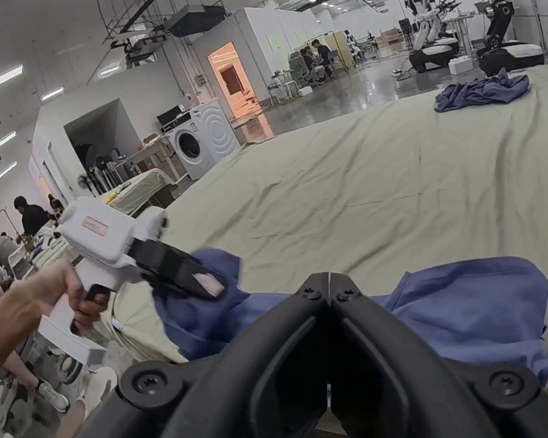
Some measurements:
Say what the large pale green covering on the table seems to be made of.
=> Fabric or cloth.
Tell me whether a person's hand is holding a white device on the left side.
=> Yes, a hand on the left is gripping a white handheld device.
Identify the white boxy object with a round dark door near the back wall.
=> It looks like a front-loading washing machine or dryer.
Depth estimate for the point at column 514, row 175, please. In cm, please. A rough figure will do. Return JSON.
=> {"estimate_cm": 31}
